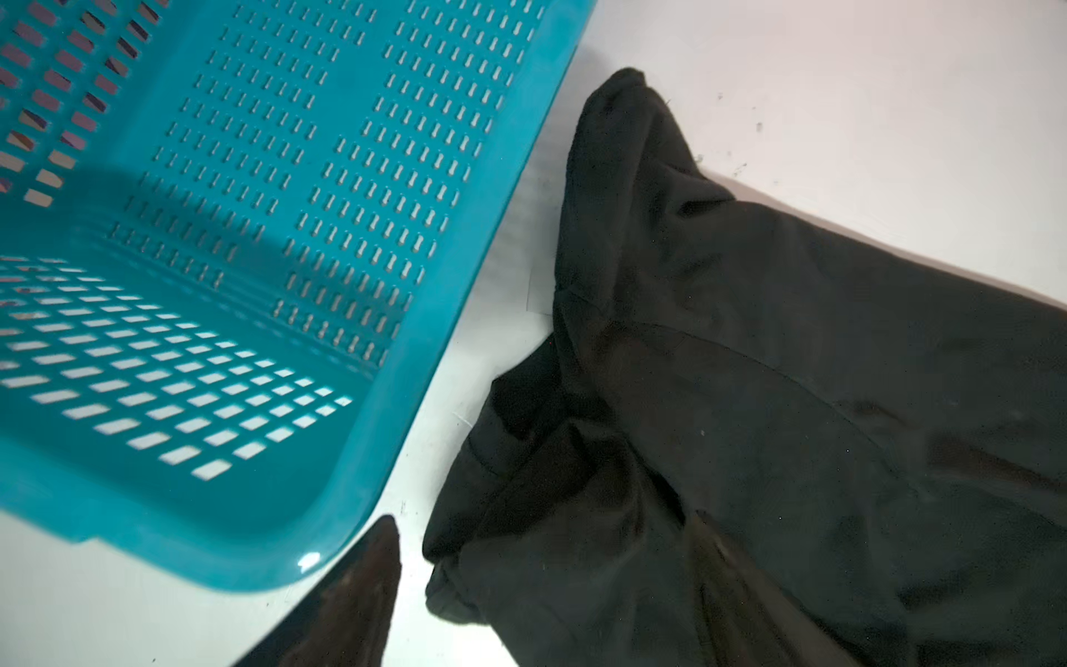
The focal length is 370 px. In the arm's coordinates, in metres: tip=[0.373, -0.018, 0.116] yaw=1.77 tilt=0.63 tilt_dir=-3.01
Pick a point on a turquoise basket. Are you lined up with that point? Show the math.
Turquoise basket: pixel (230, 230)
Spot straight below the gripper: (523, 478)
Gap right in the picture ≈ -0.163 m
Gap up in the picture ≈ 0.120 m
Picture right, in the arm's axes = (cos(yaw), sin(yaw)) = (cos(1.77), sin(1.77)) = (-0.198, 0.980)
Picture up, in the arm's axes = (-sin(yaw), cos(yaw)) = (-0.980, -0.198)
Move = gap right × picture right + gap up × picture up = -0.163 × (-0.198, 0.980) + 0.120 × (-0.980, -0.198) = (-0.085, -0.183) m
Target = tip + move = (0.373, -0.018) + (-0.085, -0.183) = (0.288, -0.201) m
Length of the move = √((-0.085)² + (-0.183)²) = 0.202 m
Lined up (within 0.02 m)? 0.202 ≥ 0.02, so no
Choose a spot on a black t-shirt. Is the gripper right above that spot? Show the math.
Black t-shirt: pixel (808, 376)
Spot straight below the gripper: (523, 478)
Gap right in the picture ≈ 0.148 m
Gap up in the picture ≈ 0.042 m
Picture right, in the arm's axes = (cos(yaw), sin(yaw)) = (cos(1.77), sin(1.77)) = (-0.198, 0.980)
Picture up, in the arm's axes = (-sin(yaw), cos(yaw)) = (-0.980, -0.198)
Move = gap right × picture right + gap up × picture up = 0.148 × (-0.198, 0.980) + 0.042 × (-0.980, -0.198) = (-0.070, 0.137) m
Target = tip + move = (0.373, -0.018) + (-0.070, 0.137) = (0.303, 0.119) m
Length of the move = √((-0.070)² + 0.137²) = 0.154 m
Lined up (within 0.02 m)? 0.154 ≥ 0.02, so no
